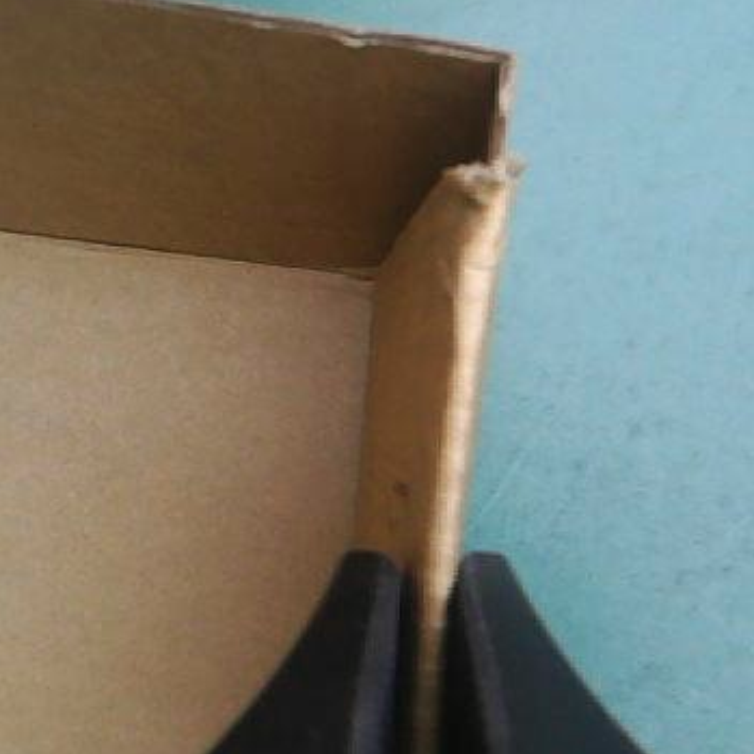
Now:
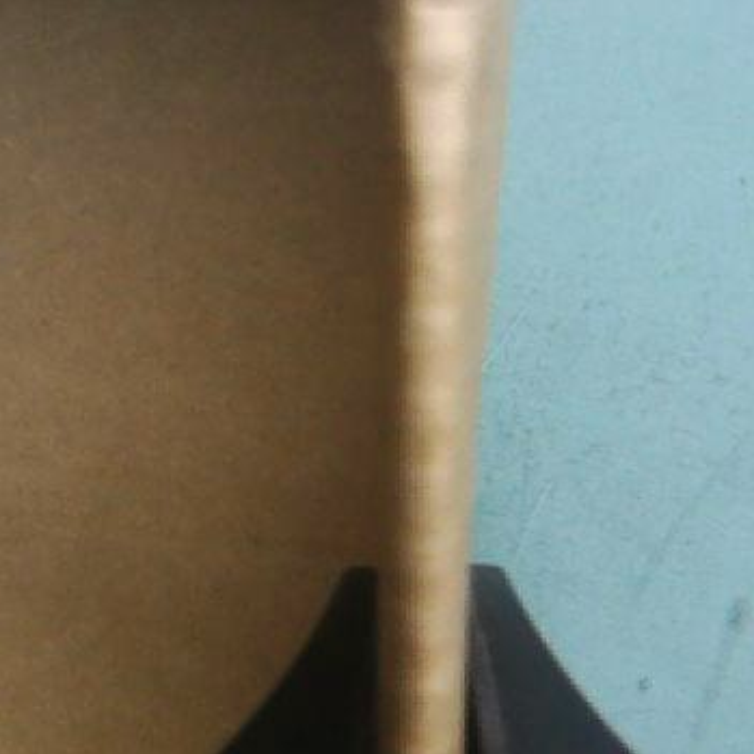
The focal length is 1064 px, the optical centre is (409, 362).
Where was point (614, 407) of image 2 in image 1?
[727, 540]
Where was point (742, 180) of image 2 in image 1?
out of view
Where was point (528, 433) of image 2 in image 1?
[568, 589]
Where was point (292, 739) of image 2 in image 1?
on the gripper
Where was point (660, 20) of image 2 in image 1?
out of view
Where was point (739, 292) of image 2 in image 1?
out of view
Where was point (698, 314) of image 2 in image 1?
out of view
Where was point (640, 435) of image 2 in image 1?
out of view
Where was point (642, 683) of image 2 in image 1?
out of view
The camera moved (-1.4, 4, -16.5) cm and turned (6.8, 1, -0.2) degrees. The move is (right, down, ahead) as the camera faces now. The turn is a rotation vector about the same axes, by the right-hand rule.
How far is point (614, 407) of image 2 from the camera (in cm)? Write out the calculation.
Match in image 1: (727, 540)
Lens distortion: small
Corrected for the turn = (727, 540) rotated by (-6.8, -1, 0.2) degrees = (714, 673)
Parallax in y = 673 - 407 = 266 px
Pixels from centre = 673 - 362 = 311 px
Depth = (focal length * move down - pixels from centre * move ahead) / parallax = (1064 * 4 - 311 * (-16.5)) / 266 = (4256 - (-5131.5)) / 266 = 9387.5 / 266 = 35.3 cm
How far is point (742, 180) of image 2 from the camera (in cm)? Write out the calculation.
Match in image 1: out of view, so can't triangulate
Depth by eye ~ 36.9 cm
